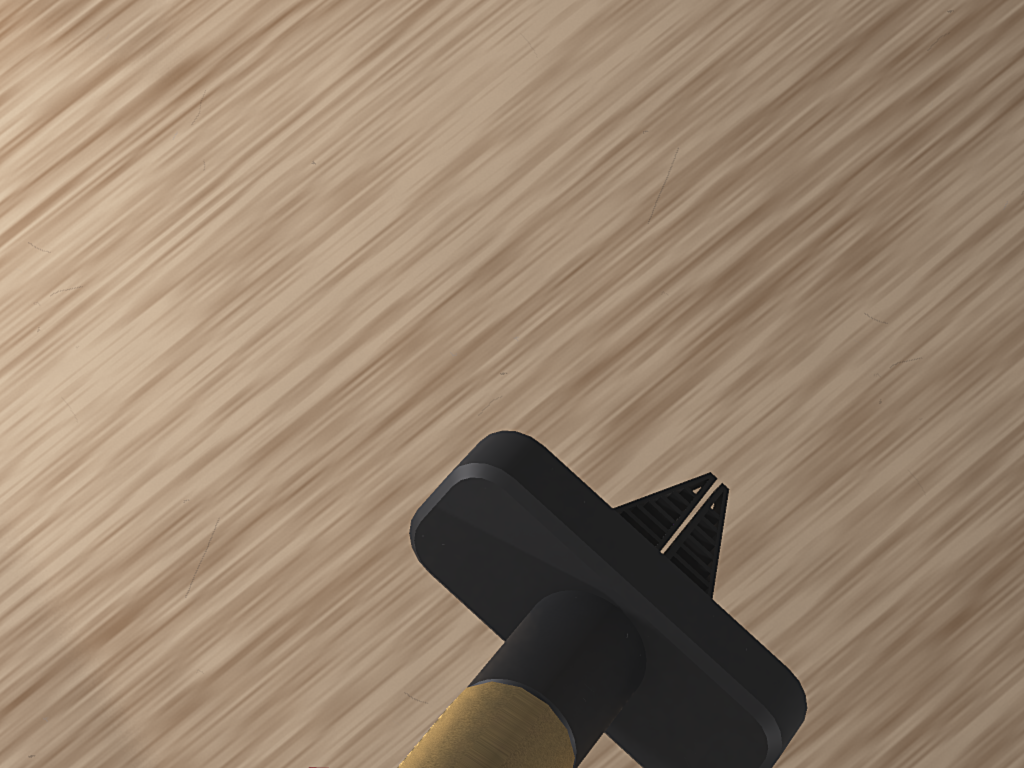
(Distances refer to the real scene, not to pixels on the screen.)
the point at column 178, row 71 to the point at column 73, row 645 straight line	0.24 m.
the point at column 1018, row 144 z distance from camera	1.40 m.
the point at column 610, row 746 ↔ the point at column 646, row 560 distance	0.26 m.
the point at column 646, row 560 camera distance	1.09 m.
true distance the point at column 770, row 678 to the point at column 560, row 657	0.08 m.
